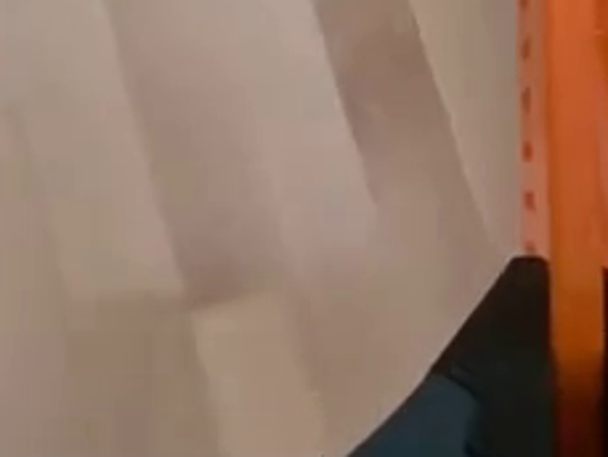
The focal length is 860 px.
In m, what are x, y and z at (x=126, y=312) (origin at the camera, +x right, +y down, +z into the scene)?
(-0.064, 0.031, 0.338)

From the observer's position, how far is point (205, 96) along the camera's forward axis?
365mm

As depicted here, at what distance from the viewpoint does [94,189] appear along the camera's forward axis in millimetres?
350

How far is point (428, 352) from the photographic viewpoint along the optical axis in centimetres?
34.4

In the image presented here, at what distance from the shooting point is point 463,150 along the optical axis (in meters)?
0.369

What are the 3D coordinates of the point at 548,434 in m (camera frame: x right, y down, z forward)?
(0.018, 0.015, 0.062)

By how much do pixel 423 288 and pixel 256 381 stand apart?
7.5 cm

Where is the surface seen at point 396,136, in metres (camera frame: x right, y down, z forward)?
(0.041, -0.040, 0.368)

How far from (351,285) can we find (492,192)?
0.075 meters

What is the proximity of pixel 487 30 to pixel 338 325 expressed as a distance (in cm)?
15.4

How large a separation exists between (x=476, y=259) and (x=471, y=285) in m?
0.012

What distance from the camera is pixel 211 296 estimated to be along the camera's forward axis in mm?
342

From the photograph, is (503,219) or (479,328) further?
(503,219)

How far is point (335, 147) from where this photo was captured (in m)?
0.364

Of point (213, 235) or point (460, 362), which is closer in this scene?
point (460, 362)

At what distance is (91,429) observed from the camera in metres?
0.325

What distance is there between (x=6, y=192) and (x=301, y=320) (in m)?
0.121

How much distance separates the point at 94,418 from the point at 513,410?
10.92 inches

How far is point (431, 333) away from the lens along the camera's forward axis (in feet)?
1.134

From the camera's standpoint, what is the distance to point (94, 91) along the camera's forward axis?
361mm

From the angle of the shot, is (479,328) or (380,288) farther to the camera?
(380,288)
